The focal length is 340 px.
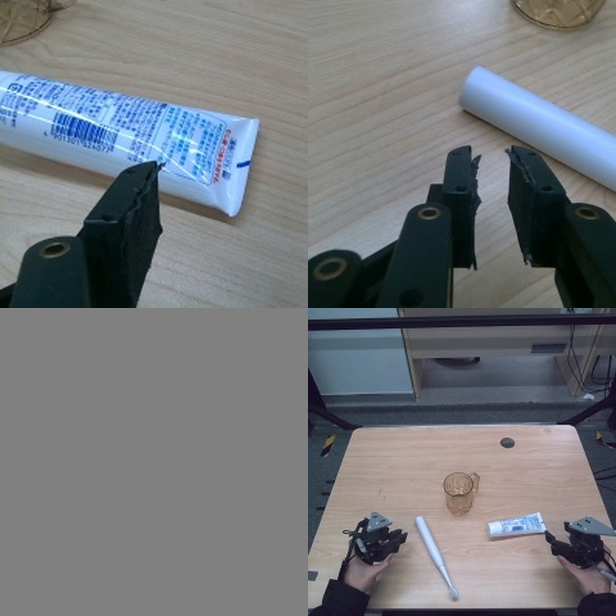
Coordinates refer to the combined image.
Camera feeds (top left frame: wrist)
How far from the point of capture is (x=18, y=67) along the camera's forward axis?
0.256 m

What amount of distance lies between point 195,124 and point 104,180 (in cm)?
5.6

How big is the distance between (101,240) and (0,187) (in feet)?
0.454

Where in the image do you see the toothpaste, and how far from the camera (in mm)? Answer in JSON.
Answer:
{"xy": [96, 134], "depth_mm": 166}

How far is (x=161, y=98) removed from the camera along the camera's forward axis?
8.50 inches

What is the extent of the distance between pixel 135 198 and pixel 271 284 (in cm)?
8.9

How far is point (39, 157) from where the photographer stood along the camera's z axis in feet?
0.657

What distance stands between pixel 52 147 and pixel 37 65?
0.103 meters

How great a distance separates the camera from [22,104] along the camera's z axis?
0.573 ft

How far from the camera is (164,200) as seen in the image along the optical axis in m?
0.170

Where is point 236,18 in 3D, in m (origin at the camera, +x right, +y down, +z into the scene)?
(0.065, -0.108, 0.261)

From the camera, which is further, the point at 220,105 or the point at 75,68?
the point at 75,68

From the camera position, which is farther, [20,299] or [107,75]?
[107,75]

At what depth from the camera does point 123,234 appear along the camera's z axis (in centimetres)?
7.1

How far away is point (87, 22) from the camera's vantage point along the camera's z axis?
28.2 cm

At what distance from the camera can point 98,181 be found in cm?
18.3

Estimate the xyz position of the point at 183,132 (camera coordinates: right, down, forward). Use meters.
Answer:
(0.015, -0.011, 0.167)

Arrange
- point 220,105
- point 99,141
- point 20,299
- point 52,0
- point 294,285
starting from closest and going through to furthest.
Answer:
point 20,299 → point 294,285 → point 99,141 → point 220,105 → point 52,0
